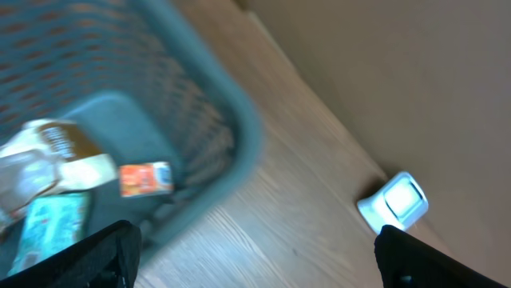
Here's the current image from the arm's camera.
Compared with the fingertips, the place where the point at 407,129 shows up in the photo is higher.
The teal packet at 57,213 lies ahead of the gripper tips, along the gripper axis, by 21cm.
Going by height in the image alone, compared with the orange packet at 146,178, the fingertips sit lower.
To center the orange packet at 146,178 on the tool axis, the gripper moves 18cm left and 16cm down.
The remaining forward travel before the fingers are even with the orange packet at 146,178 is 28cm.
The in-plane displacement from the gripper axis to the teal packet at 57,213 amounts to 28cm left and 18cm down.
